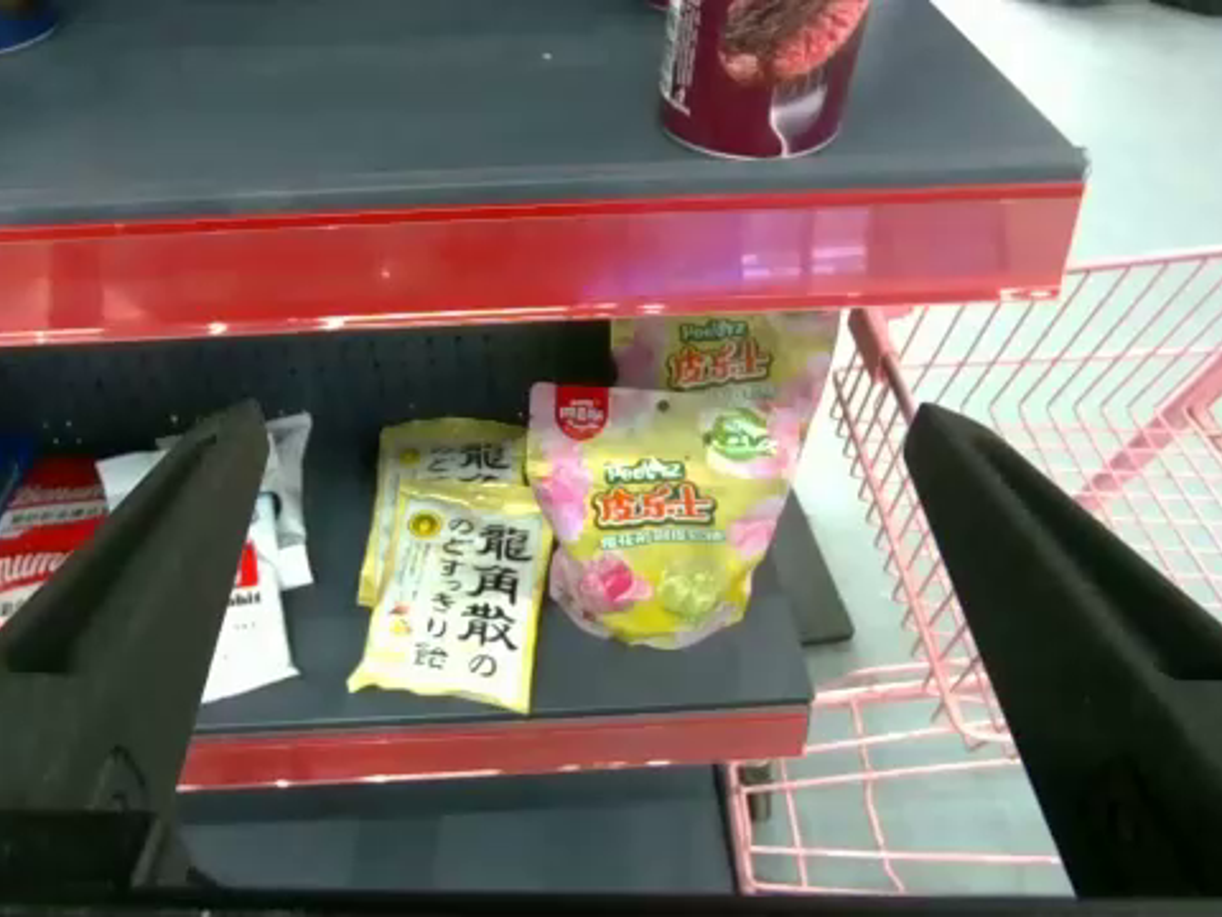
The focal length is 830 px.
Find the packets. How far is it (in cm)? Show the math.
Pixel: (449, 587)
Endpoints: (384, 581), (538, 603)
Span in pixels = sqrt((538 - 384)^2 + (603 - 581)^2) = 156 px
Real span: about 12.0 cm
Depth = focal length * real span / span in pixels = 830 * 12.0 / 156 = 63.8 cm
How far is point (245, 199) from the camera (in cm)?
27.4
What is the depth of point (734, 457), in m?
0.522
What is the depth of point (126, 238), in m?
0.274
